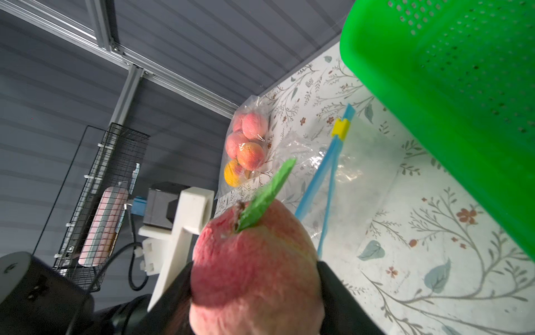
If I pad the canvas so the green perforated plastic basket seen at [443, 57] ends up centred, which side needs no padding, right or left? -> left
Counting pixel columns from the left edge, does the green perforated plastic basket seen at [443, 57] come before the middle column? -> no
